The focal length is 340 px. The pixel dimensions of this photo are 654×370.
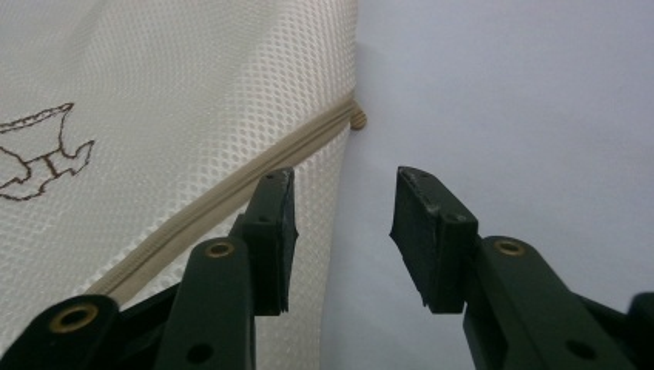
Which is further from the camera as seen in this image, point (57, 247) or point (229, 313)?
point (57, 247)

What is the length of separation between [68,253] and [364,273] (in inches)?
6.43

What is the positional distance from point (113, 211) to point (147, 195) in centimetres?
2.2

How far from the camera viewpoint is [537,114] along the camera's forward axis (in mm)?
182

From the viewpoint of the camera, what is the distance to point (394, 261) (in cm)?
15.8

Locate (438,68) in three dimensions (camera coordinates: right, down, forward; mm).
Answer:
(70, -73, 209)

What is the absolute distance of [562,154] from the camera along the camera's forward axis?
16.9 centimetres

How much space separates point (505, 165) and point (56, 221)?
0.840ft

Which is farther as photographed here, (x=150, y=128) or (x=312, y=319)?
(x=150, y=128)

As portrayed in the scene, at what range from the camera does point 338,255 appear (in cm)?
16.4

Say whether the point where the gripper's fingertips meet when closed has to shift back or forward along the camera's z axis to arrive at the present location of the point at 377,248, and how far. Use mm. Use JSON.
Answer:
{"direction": "forward", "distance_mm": 50}

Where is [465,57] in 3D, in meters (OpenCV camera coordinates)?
(0.087, -0.080, 0.210)

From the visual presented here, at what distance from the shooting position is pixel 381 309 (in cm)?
14.9

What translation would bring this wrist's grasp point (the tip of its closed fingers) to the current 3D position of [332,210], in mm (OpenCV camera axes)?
(-6, 6, 53)

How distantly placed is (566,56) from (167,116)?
0.251 meters

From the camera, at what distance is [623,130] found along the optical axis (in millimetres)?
169

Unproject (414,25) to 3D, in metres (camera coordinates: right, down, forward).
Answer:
(0.061, -0.111, 0.232)

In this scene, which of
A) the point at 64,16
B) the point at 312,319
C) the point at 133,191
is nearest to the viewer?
the point at 312,319

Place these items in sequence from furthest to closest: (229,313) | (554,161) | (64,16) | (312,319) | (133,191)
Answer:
(64,16) > (133,191) > (554,161) > (312,319) > (229,313)

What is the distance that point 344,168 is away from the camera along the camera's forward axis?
0.186 meters

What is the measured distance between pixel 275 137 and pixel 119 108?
0.148 m

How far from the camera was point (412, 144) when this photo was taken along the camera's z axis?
0.186 m

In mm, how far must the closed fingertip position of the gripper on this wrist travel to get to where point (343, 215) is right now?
62

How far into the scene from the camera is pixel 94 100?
0.250 m

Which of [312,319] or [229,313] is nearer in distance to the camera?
[229,313]

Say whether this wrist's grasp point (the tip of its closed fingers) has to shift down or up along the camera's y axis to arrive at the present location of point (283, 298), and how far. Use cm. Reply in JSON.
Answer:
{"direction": "down", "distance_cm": 2.0}

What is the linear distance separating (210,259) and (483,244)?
5.7 centimetres
